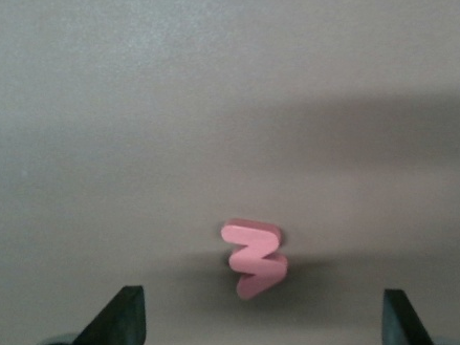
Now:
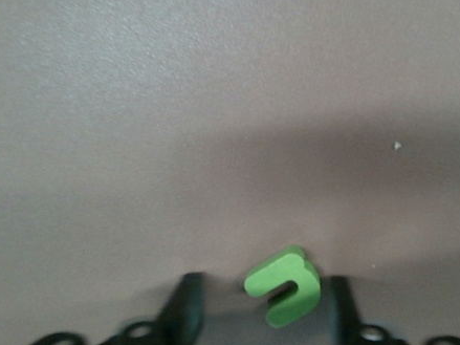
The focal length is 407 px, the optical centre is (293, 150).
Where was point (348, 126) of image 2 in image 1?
[373, 321]
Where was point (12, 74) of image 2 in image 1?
[120, 252]
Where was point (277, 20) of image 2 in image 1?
[327, 241]
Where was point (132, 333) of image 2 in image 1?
on the gripper
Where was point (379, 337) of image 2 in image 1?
on the gripper
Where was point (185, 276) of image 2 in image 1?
on the gripper
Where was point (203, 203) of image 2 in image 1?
out of view
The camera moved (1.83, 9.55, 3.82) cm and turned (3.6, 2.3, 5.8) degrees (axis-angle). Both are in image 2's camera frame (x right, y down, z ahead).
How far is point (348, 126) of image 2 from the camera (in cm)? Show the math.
Same point in image 1: (373, 321)
Lens distortion: small
Corrected for the turn = (373, 321) rotated by (-3.6, -2.3, -5.8) degrees = (377, 342)
Disparity in y = 342 - 126 = 216 px
Pixels from centre = 342 - 150 = 192 px
Depth = (focal length * move down - pixels from centre * move ahead) / disparity = (407 * 9.55 - 192 * 3.82) / 216 = (3886.85 - 733.44) / 216 = 3153.41 / 216 = 14.6 cm
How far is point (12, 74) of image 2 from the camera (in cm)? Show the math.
Same point in image 1: (120, 252)
Lens distortion: too large to triangulate
Depth by eye ~ 14.5 cm
